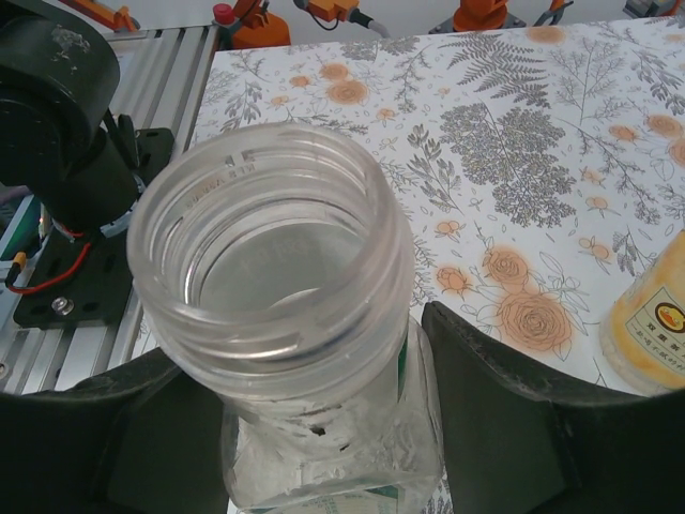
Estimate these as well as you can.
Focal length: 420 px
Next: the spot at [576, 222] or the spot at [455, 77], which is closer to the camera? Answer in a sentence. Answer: The nearer one is the spot at [576, 222].
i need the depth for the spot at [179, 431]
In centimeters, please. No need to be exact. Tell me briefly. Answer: 8 cm.
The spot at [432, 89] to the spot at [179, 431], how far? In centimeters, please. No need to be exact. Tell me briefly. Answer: Just about 41 cm.
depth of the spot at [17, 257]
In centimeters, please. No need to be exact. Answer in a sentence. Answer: That's 30 cm.
